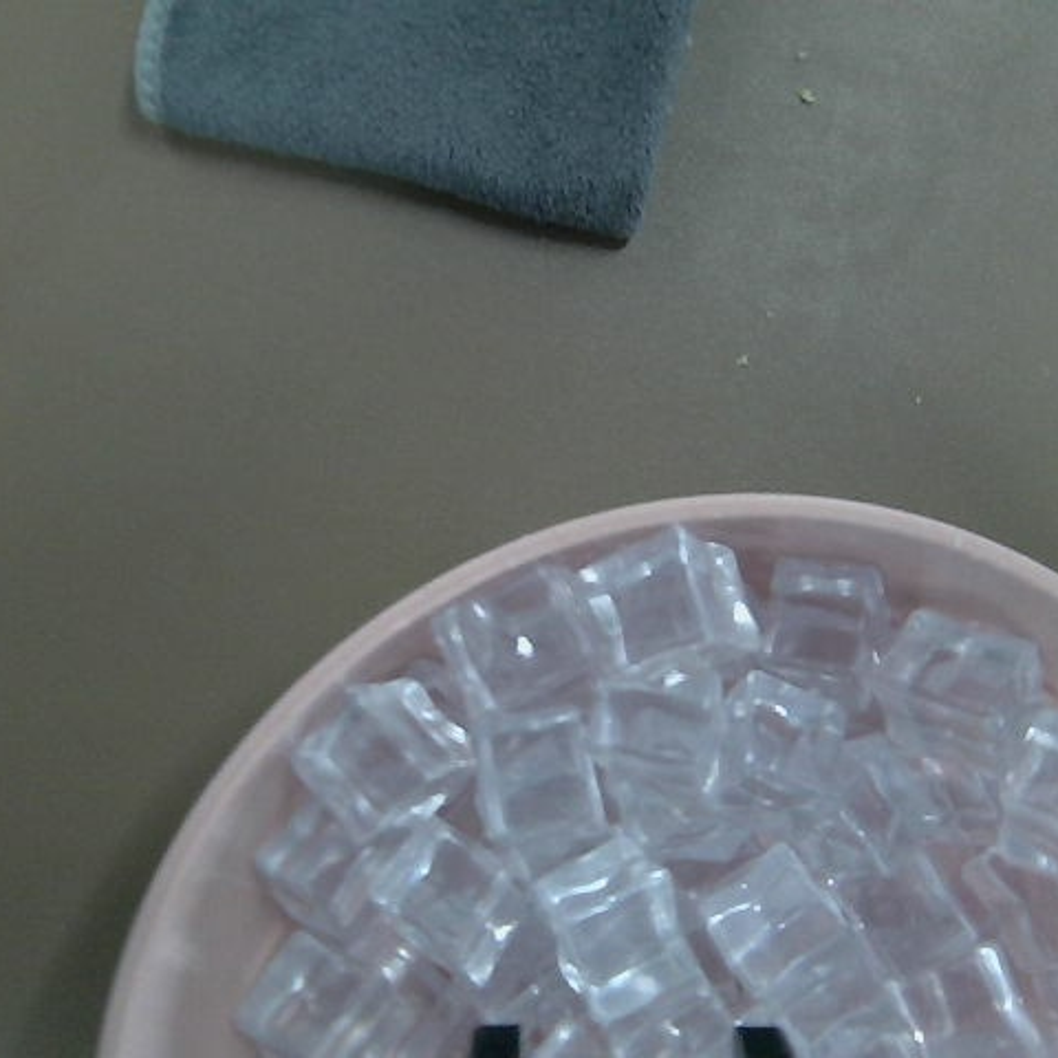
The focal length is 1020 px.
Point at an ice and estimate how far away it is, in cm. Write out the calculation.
Pixel: (389, 761)
Edges: (332, 811), (435, 708)
Size in the image = sqrt((435 - 332)^2 + (811 - 708)^2) = 146 px
True size: about 2.6 cm
Depth = focal length * true size / size in the image = 1020 * 2.6 / 146 = 18.2 cm
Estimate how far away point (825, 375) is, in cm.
26.1
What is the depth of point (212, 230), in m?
0.25
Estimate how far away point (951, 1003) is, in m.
0.20
